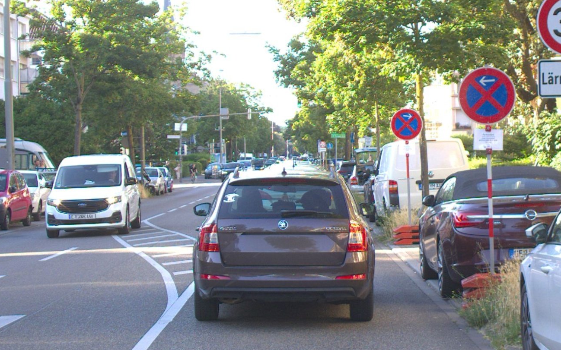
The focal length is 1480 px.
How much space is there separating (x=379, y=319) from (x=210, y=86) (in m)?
59.6

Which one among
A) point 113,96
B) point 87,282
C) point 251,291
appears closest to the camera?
point 251,291

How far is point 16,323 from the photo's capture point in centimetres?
1445

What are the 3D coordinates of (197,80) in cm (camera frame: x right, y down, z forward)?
(-408, -463, 7276)

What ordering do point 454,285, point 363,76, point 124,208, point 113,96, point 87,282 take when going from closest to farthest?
point 454,285, point 87,282, point 124,208, point 363,76, point 113,96

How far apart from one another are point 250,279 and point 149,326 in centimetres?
146

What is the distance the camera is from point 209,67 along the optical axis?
68.7 metres

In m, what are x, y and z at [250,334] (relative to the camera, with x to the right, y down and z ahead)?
(-0.28, 1.43, 13.37)

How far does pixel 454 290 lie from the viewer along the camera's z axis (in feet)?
54.1

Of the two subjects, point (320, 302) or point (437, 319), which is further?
point (437, 319)

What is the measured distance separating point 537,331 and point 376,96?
1544 inches

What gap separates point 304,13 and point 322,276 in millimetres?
22496

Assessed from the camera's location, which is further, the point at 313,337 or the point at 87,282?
the point at 87,282

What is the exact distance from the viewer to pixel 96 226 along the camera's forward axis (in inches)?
1290

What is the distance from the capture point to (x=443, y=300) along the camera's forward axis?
1675cm

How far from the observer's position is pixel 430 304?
16.3 meters

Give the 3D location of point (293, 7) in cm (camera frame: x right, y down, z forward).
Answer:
(34, -427, 3803)

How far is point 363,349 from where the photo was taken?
12377mm

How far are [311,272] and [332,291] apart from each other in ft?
0.86

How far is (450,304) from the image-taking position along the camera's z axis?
16.3 metres

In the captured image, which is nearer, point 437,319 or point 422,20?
point 437,319

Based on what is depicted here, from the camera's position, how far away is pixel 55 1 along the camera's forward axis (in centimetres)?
5335

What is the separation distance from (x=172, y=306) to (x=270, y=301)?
3.04m
